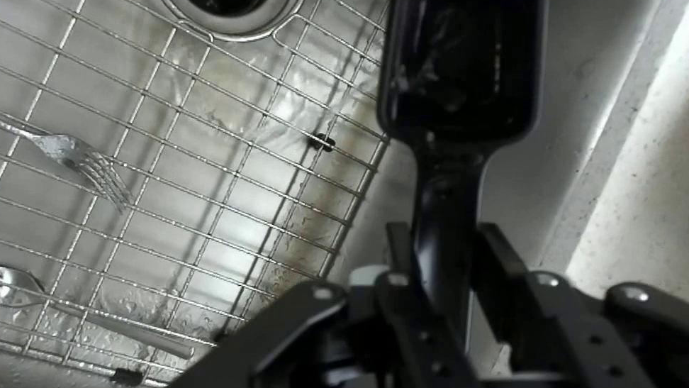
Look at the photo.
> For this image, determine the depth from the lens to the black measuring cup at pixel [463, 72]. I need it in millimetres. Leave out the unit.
155
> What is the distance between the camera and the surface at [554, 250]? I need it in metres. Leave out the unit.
0.274
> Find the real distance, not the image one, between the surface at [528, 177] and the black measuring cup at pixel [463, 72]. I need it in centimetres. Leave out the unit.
18.0
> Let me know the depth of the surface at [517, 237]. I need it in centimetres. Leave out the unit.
30.3
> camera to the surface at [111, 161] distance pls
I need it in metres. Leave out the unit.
0.385
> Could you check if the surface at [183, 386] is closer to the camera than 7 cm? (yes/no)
no
